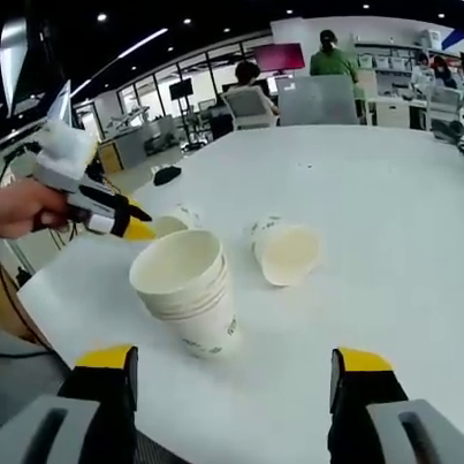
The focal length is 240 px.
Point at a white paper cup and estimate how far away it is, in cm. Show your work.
Pixel: (286, 249)
Edge pixels: (272, 216), (300, 279)
Size in pixels = √((300 − 272)² + (279 − 216)²) = 69 px
True size ≈ 8.2 cm
Distance = focal length × true size ÷ size in pixels = 240 × 8.2 ÷ 69 = 28.5 cm
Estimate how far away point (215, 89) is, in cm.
448.1
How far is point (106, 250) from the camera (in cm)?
44.5
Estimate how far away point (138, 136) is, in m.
4.325
